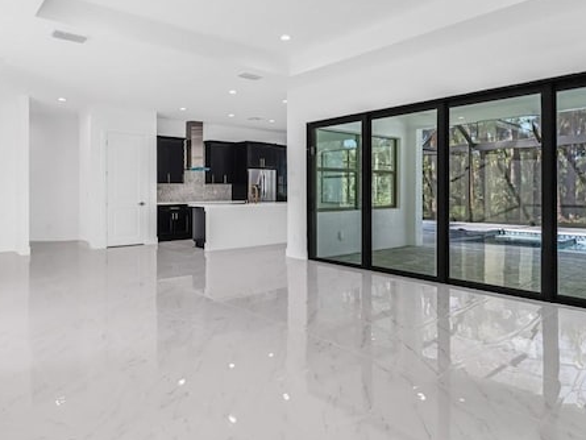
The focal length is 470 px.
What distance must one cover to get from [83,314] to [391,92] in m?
4.51

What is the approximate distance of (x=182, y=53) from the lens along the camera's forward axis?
18.4ft

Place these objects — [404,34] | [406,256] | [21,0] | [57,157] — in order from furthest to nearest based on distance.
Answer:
[57,157], [406,256], [404,34], [21,0]

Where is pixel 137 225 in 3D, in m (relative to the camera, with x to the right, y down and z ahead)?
(-3.17, 0.12, 9.53)

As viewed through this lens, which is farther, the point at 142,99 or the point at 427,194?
the point at 142,99

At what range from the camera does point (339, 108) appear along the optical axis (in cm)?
697

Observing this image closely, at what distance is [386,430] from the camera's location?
2202mm

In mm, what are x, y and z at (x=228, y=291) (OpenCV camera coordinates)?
(-723, 800, 5255)

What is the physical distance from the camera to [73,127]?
10387 mm

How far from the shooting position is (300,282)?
5769 mm

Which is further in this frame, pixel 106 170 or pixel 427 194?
pixel 106 170

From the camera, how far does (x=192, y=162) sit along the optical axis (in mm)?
9946

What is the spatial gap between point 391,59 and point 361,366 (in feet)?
13.8

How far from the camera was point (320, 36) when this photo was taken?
5.71 m

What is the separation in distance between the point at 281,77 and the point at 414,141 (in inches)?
81.9

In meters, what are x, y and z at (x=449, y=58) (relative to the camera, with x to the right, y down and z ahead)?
(1.79, -1.85, 5.48)

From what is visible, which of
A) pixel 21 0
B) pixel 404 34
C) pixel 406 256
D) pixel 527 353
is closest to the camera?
pixel 527 353

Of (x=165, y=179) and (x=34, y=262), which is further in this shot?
(x=165, y=179)

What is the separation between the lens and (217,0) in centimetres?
458

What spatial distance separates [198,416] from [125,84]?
20.3 ft

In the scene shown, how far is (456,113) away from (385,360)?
3.55 meters

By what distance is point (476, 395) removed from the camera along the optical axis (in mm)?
2593

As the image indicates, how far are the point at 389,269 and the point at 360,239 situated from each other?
69cm
